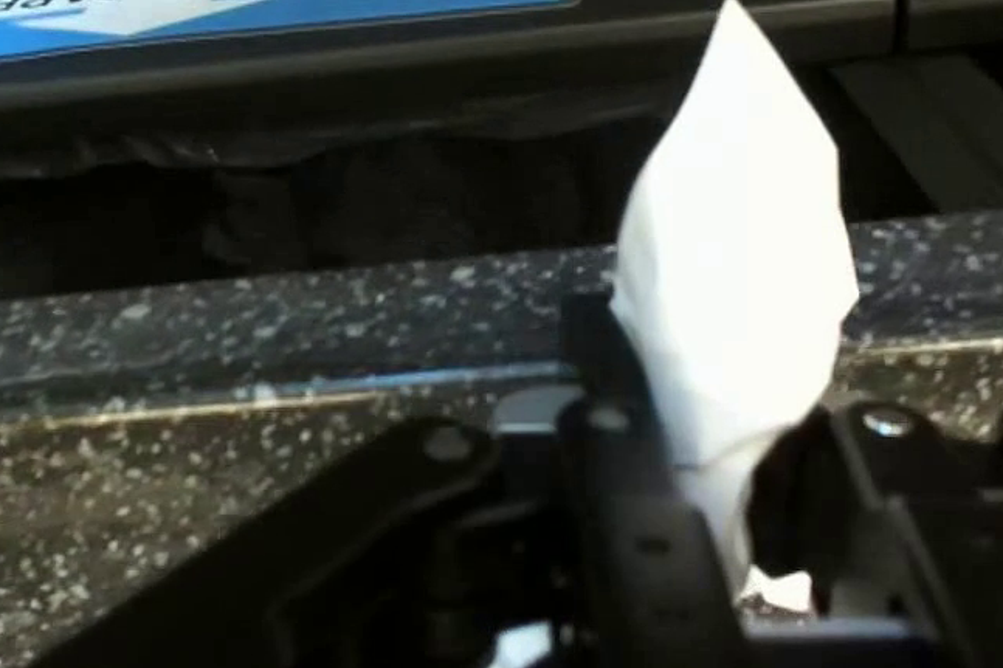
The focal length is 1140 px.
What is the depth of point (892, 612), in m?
0.09
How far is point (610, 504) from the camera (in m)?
0.10
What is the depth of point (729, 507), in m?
0.13
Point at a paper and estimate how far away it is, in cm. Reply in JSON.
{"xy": [738, 284], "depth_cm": 12.7}
